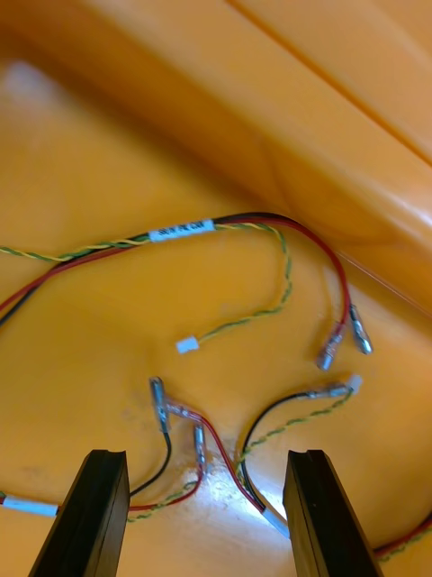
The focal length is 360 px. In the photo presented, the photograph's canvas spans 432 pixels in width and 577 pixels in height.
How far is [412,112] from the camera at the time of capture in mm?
75

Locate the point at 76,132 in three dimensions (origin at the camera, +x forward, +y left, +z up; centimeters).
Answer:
(12.8, 4.7, 5.6)

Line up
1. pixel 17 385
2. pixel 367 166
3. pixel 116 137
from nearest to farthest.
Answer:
pixel 367 166 < pixel 116 137 < pixel 17 385

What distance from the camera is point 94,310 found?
0.476 ft

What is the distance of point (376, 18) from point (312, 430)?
0.16 m

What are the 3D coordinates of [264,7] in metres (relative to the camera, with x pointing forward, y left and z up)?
(0.067, -0.011, 0.054)

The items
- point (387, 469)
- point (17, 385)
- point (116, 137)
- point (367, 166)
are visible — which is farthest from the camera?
point (387, 469)

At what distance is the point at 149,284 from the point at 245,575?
0.560 feet

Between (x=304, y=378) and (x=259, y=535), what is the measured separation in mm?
93

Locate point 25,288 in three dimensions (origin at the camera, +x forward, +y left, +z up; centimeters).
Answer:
(14.0, 7.2, 0.0)

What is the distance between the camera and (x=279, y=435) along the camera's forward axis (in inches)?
6.63

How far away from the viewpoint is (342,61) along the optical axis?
71 mm

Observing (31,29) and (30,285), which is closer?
(31,29)

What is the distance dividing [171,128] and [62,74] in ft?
0.16

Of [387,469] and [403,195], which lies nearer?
[403,195]

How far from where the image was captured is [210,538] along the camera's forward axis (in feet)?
0.60

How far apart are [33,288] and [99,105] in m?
0.07

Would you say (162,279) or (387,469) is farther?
(387,469)

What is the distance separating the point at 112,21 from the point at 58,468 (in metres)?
0.17

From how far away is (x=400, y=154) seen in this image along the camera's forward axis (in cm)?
7.7

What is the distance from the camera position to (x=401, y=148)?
0.08 metres

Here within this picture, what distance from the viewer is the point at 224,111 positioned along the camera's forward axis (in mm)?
74

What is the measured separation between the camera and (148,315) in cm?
14.7
